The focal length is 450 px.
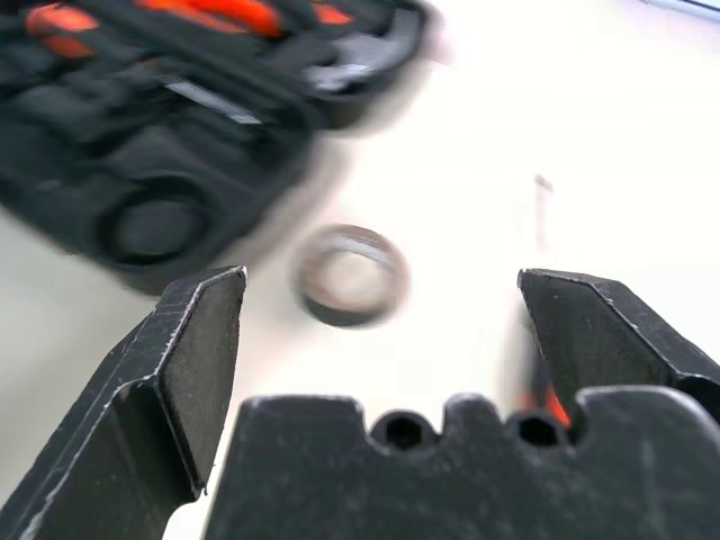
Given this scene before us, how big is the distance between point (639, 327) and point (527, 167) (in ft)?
0.683

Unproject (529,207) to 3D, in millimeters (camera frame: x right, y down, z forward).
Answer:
(93, -32, 240)

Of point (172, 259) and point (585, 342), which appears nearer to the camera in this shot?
point (585, 342)

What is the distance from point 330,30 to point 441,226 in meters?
0.173

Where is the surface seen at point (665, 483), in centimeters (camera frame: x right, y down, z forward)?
(3.0, 2.1, 4.3)

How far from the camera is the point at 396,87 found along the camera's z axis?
0.279 metres

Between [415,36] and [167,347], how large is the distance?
302 millimetres

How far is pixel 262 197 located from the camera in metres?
0.226

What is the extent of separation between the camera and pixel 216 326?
8.0cm

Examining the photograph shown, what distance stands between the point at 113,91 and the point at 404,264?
197 mm

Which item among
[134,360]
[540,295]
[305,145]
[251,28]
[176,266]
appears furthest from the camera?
[251,28]

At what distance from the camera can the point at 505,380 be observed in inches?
7.59

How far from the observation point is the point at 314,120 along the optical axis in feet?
0.835

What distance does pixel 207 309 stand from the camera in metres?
0.076

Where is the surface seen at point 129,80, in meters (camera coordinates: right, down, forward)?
(-0.135, -0.111, 0.263)

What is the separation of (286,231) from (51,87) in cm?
16.9

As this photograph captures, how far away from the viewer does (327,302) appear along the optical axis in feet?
0.678

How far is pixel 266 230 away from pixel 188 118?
0.093m

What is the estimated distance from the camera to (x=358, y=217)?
0.230 m

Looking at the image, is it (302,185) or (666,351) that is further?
(302,185)

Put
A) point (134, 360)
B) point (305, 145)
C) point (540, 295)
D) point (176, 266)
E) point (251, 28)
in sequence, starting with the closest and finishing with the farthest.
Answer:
point (134, 360) < point (540, 295) < point (176, 266) < point (305, 145) < point (251, 28)

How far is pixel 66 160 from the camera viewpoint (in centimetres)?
23.6

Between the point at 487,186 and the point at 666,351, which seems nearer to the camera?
the point at 666,351
